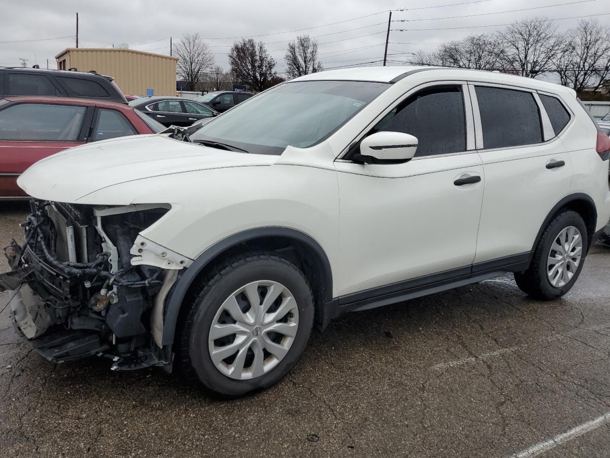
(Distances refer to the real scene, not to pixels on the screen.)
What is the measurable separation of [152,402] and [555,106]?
146 inches

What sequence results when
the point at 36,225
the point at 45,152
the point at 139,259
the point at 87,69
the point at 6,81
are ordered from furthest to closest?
the point at 87,69
the point at 6,81
the point at 45,152
the point at 36,225
the point at 139,259

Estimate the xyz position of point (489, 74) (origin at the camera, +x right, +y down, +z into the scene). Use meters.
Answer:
(1.35, -1.13, 3.84)

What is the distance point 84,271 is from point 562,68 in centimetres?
6421

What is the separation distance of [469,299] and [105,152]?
126 inches

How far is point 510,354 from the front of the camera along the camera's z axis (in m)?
3.51

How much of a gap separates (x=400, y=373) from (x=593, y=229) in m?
2.50

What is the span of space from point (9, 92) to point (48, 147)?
2.43 meters

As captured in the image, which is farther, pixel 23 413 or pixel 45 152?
pixel 45 152

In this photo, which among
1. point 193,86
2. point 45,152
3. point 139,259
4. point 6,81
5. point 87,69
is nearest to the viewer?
point 139,259

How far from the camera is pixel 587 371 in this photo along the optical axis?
131 inches

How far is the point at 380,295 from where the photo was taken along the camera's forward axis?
3220 mm

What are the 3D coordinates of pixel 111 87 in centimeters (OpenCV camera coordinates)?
(-293, -215, 788)

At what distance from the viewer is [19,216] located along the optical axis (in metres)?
6.48

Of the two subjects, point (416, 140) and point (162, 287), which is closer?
point (162, 287)

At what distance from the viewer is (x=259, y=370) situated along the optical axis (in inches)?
108

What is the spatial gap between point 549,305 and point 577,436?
78.6 inches

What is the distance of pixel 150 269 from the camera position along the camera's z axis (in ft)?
8.00

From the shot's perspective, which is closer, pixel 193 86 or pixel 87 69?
pixel 87 69

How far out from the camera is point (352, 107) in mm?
3163

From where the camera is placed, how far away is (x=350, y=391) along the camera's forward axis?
2922mm

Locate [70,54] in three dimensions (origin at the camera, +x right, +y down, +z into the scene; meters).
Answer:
(-12.23, -9.11, 27.14)

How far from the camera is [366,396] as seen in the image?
9.44 ft
